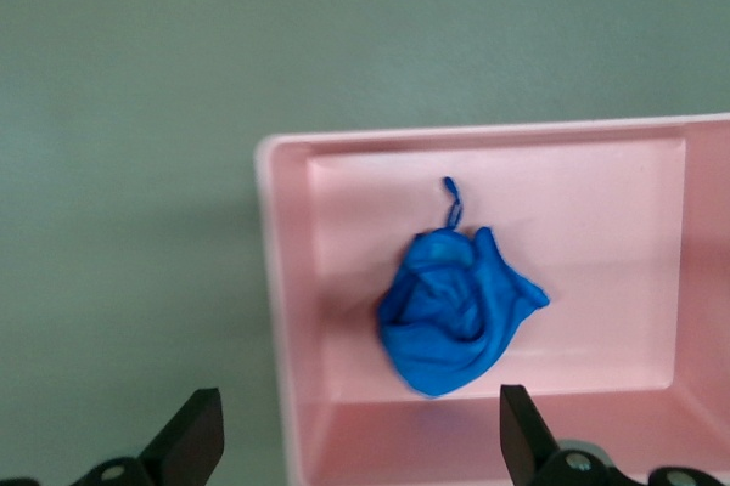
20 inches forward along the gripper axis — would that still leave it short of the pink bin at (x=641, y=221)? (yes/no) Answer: no
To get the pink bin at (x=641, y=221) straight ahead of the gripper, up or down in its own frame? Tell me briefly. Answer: The gripper should go up.
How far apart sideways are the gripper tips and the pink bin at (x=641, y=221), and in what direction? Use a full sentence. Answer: Seen from the wrist camera, the pink bin at (x=641, y=221) is offset from the fingertips by 214 millimetres right.
